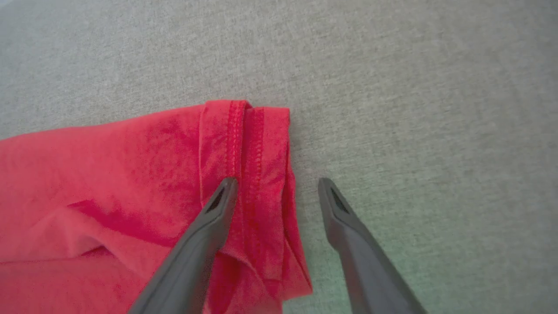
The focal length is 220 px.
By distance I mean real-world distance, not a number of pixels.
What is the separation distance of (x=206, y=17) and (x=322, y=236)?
0.496 feet

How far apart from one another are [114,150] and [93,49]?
106 millimetres

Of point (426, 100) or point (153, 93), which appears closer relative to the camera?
point (426, 100)

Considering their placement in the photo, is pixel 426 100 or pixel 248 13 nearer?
pixel 426 100

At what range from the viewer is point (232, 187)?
0.308ft

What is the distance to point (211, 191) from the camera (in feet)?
0.329

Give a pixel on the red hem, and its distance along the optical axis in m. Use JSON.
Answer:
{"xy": [244, 131], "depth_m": 0.101}

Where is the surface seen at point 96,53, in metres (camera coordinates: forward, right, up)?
(0.153, -0.132, 0.076)

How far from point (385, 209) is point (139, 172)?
0.118 metres

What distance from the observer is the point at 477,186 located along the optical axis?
0.305 ft

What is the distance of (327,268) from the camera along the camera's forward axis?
0.098 meters

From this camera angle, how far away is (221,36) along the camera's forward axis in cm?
13.3

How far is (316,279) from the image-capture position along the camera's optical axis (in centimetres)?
9.8

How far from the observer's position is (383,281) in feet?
0.200

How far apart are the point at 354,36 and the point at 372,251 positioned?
4.31 inches

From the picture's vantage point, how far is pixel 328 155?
0.106m

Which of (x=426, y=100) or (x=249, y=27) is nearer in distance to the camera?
(x=426, y=100)

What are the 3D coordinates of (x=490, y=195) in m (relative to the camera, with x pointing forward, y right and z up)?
(0.091, 0.095, -0.017)
